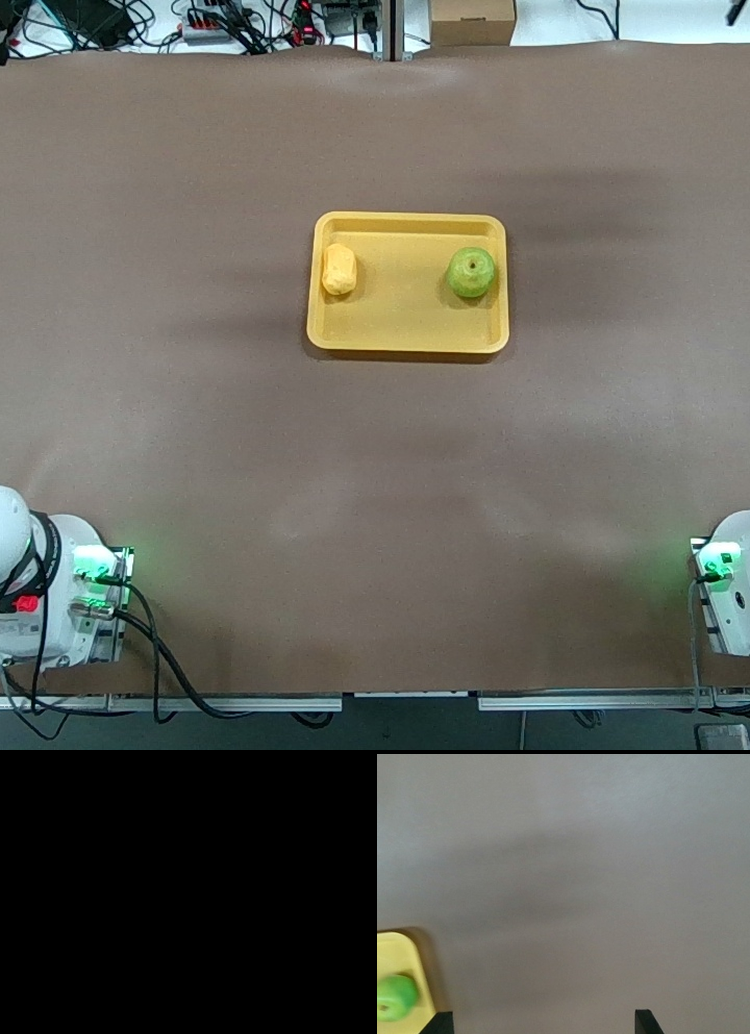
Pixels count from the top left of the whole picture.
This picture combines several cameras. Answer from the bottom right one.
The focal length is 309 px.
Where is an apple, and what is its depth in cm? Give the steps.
Position in the image: (391, 998)
Edge pixels: (377, 983), (408, 1014)
Size in pixels = sqrt((408 - 377)^2 + (1014 - 983)^2) = 44 px
Real size: about 7.6 cm
Depth = focal length * real size / size in pixels = 309 * 7.6 / 44 = 53.4 cm
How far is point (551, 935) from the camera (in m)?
0.546
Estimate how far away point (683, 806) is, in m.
0.472
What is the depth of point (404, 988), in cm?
54.0
